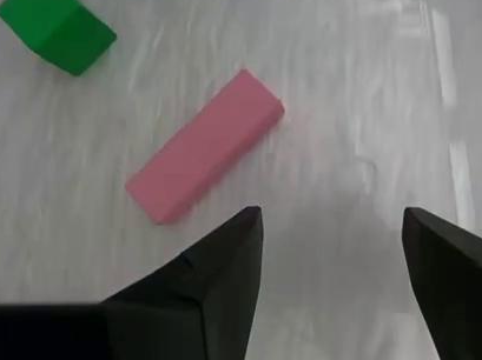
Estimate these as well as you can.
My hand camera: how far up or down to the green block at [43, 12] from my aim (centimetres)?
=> 5.8 cm up
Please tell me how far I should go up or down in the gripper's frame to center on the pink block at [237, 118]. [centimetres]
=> 1.5 cm up
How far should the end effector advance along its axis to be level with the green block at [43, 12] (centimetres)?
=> 7.8 cm
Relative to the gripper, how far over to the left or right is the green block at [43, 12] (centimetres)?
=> 11.8 cm left
